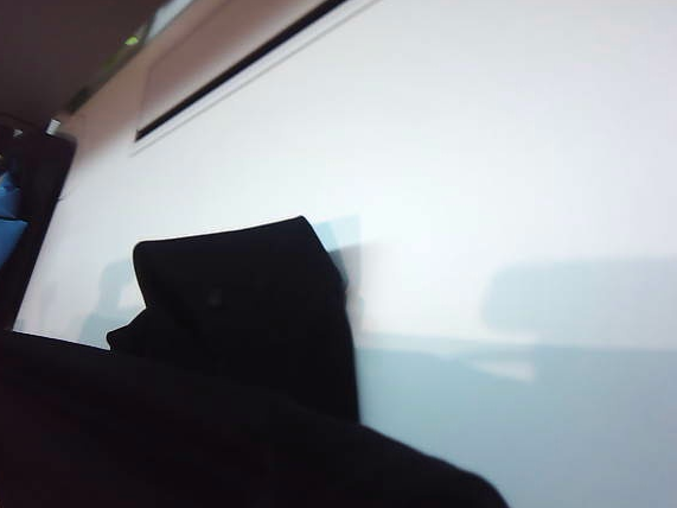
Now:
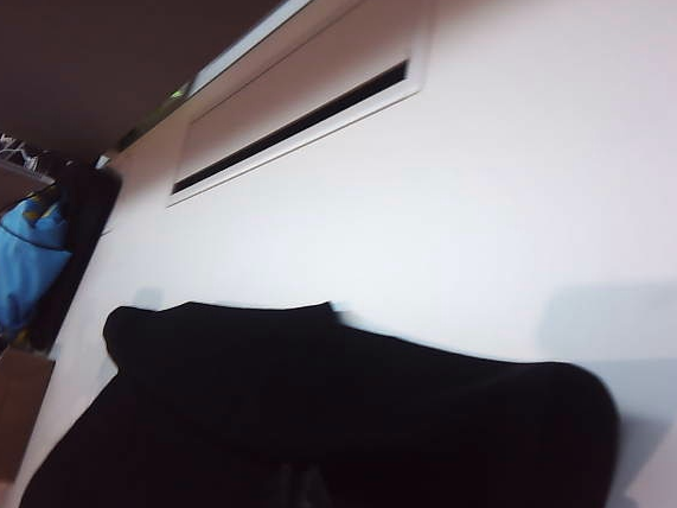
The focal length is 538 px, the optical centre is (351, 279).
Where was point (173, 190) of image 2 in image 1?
[136, 137]
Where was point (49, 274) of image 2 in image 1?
[4, 246]
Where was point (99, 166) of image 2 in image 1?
[50, 131]
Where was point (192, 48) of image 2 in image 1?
out of view
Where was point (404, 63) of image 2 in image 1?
out of view
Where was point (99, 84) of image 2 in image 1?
[47, 29]
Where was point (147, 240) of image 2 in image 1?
[112, 193]
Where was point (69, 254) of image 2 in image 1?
[24, 224]
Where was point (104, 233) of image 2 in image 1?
[63, 195]
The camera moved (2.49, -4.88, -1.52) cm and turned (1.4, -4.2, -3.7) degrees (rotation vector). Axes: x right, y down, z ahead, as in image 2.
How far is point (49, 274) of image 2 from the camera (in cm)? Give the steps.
Same point in image 1: (4, 246)
Lens distortion: small
Without the rotation = (4, 246) rotated by (-1.4, 4.2, 3.7) degrees = (60, 240)
Shift in y = 240 - 274 = -34 px
Pixels from centre = 240 - 279 = -39 px
Depth = (focal length * move down - pixels from centre * move ahead) / shift = (538 * (-4.88) - (-39) * (-1.52)) / (-34) = (-2625.44 - 59.28) / (-34) = -2684.72 / (-34) = 79.0 cm
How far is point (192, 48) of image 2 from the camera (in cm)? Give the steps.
Same point in image 1: out of view, so can't triangulate
Depth ~ 54.3 cm
